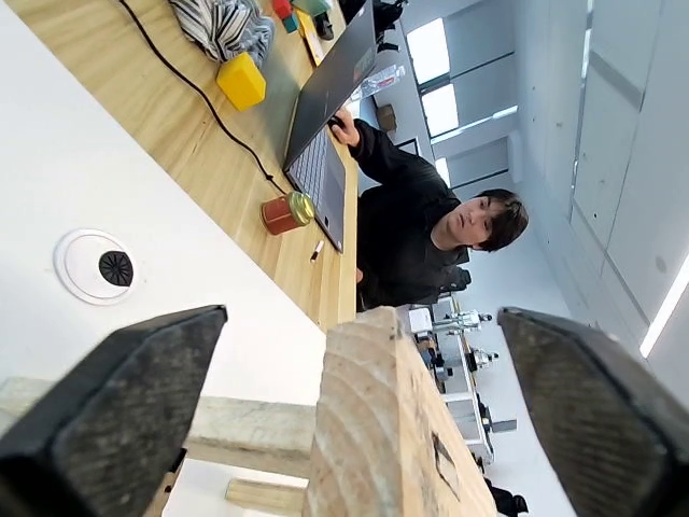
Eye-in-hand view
From where the picture was taken, the point at (272, 293) is about 0.439m away.
From where the picture was taken, the point at (53, 28) is about 0.263m away.
From where the picture was taken, the point at (55, 344) is about 0.213m away.
From where the picture was taken, the point at (348, 474) is about 0.064m away.
From where the picture was taken, the point at (143, 198) is about 0.294m away.
